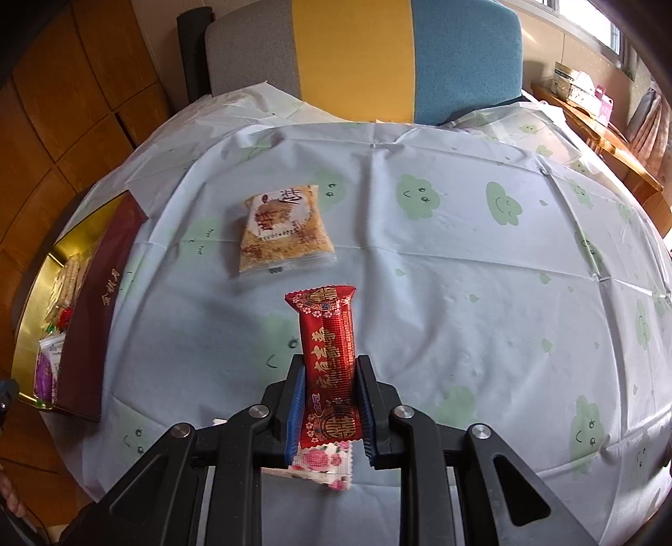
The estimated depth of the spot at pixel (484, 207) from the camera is 0.22 meters.
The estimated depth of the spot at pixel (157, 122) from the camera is 0.91 meters.
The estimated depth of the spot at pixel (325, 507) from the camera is 0.11 meters.
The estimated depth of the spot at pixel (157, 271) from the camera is 0.22 meters.
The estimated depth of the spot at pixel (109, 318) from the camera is 0.19 meters.
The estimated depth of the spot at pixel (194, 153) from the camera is 0.34 meters.
